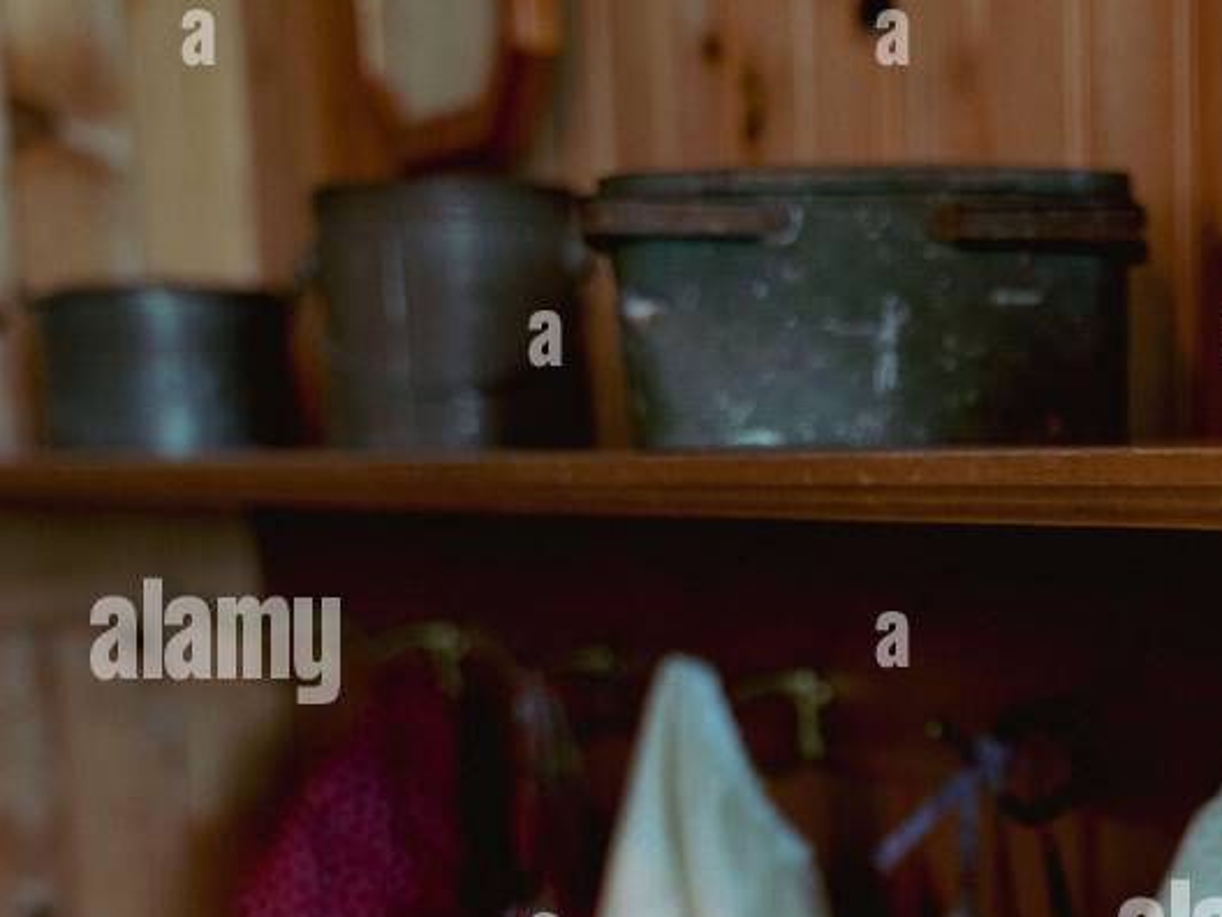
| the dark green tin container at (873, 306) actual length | 0.17 m |
